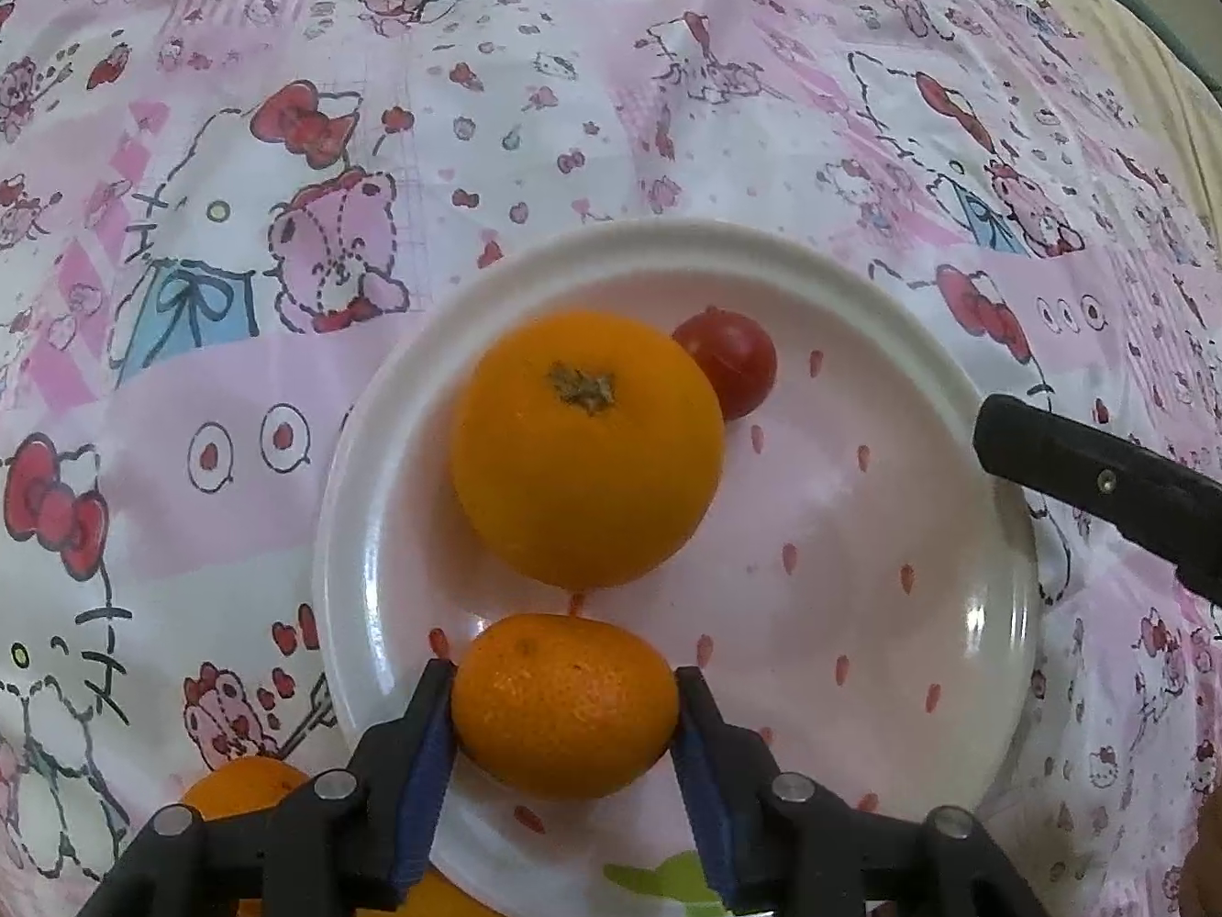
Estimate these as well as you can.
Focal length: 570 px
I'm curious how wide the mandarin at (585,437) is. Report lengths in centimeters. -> roughly 5.9 centimeters
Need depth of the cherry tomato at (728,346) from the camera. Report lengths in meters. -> It's 0.137 meters away.
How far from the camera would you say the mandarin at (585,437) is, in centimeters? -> 10.5 centimeters, roughly.
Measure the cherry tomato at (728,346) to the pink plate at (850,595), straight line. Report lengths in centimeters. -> Just about 8.1 centimeters.
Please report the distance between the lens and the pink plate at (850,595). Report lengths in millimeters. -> Roughly 152 millimeters.
